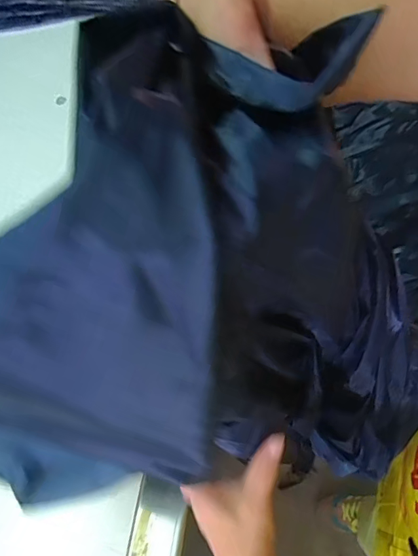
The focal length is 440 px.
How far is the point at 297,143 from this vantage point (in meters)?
0.16

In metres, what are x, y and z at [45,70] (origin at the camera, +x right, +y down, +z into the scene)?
(-0.242, -0.306, 0.767)

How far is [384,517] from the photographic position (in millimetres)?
582

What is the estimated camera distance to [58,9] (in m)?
0.82

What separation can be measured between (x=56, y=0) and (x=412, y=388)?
0.83 m

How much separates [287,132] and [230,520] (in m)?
0.29

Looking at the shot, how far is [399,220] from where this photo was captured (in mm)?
1025

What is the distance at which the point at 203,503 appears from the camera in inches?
13.11

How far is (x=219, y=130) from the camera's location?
5.72 inches

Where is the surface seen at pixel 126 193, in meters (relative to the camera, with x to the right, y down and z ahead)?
(-0.021, -0.021, 0.127)

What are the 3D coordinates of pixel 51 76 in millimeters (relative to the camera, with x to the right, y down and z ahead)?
(-231, -294, 758)

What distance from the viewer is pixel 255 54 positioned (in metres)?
0.16

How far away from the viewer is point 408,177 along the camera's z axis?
97.7 centimetres

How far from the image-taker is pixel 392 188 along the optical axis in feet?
3.28
